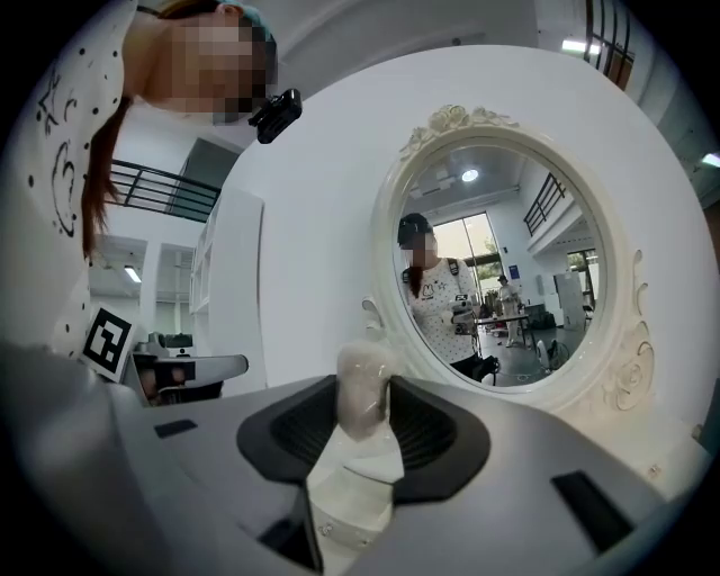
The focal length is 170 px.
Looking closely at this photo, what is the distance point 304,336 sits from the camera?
1.926 ft

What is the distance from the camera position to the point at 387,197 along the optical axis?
0.366 metres

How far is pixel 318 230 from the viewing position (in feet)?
1.856

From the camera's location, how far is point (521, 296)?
10.56 inches

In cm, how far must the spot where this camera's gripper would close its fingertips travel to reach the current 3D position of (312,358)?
51.7

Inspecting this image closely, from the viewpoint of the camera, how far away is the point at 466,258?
33.2 cm

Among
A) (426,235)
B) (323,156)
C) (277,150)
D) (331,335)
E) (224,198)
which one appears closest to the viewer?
(426,235)

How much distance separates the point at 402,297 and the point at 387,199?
0.229 m

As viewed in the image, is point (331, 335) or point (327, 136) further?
point (327, 136)

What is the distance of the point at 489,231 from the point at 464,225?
0.058 metres

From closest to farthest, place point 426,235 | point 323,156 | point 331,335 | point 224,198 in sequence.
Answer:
point 426,235
point 331,335
point 323,156
point 224,198

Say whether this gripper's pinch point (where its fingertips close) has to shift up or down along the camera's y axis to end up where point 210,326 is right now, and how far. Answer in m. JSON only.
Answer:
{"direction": "down", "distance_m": 0.100}

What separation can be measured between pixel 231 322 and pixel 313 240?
22.18 inches

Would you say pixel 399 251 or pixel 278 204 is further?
pixel 278 204

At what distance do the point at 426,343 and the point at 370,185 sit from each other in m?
0.454

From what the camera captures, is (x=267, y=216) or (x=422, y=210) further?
(x=267, y=216)

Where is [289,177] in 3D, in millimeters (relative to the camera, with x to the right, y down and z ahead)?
(-374, -585, 730)

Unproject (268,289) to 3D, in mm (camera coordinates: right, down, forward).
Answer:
(-457, -12, 757)

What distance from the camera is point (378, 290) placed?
0.364 meters

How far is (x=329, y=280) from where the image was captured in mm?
525

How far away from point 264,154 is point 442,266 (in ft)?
5.023

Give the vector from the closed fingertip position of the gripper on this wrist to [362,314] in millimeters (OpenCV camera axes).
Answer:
(6, 7, 345)

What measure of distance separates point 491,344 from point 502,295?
10.3 cm

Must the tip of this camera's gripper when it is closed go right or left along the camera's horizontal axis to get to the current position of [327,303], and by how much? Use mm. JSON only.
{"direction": "left", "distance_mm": 103}

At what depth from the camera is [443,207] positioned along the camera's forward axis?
0.351 m

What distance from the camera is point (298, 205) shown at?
2.141ft

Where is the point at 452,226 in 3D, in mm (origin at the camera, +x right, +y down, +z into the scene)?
(201, -148, 344)
